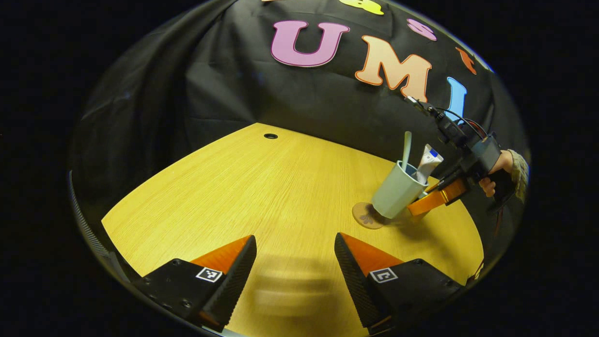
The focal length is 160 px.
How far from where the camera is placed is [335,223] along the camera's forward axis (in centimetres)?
26.5

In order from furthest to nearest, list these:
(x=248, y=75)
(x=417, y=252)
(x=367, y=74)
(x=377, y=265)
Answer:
(x=248, y=75) → (x=367, y=74) → (x=417, y=252) → (x=377, y=265)

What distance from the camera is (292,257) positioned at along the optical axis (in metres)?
0.187

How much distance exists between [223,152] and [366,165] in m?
0.480

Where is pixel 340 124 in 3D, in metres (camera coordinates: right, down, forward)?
(0.168, -0.207, 0.602)

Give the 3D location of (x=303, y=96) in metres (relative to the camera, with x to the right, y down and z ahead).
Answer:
(0.017, -0.326, 0.561)

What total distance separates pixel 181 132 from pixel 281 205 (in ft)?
2.193

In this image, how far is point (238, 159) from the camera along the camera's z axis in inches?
15.22

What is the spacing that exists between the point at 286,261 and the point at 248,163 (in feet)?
0.927

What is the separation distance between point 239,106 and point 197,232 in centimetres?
59.2

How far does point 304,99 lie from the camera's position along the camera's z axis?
22.32 inches

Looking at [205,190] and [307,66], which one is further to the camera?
[307,66]

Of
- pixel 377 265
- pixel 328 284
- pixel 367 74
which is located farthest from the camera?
pixel 367 74

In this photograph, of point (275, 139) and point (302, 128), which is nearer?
point (275, 139)

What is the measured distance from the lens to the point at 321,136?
650 mm

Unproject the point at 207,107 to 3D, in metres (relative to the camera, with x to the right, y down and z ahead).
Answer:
(-0.408, -0.311, 0.554)

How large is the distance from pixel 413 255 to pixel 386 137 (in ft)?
1.767

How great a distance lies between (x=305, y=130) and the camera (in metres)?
0.649

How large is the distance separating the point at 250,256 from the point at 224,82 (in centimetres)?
70.6

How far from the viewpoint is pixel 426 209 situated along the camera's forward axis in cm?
19.6

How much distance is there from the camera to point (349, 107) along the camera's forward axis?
0.553 meters

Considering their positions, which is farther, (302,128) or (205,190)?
(302,128)

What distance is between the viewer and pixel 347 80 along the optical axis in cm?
48.9
